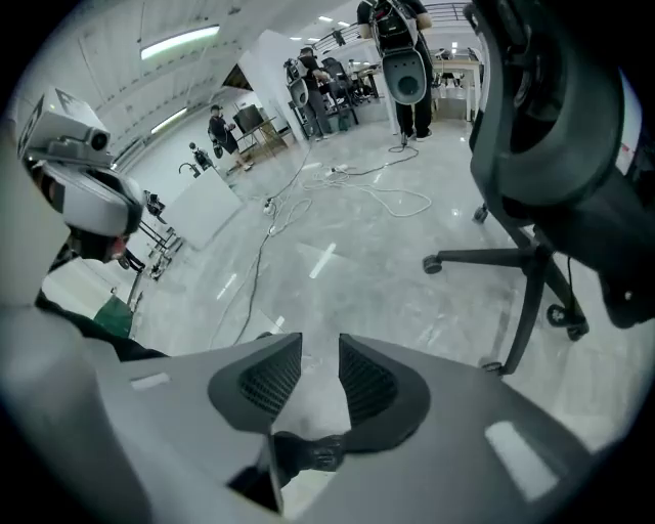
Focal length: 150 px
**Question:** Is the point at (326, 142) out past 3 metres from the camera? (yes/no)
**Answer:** No

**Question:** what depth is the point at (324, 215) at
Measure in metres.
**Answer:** Around 0.919 metres.

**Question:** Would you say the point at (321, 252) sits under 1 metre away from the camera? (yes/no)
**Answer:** Yes

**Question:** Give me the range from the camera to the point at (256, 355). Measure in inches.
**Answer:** It's 2.7 inches away.

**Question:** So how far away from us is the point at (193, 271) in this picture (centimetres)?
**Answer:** Roughly 121.9 centimetres.

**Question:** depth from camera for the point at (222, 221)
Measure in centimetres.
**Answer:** I'd say 158.0 centimetres.

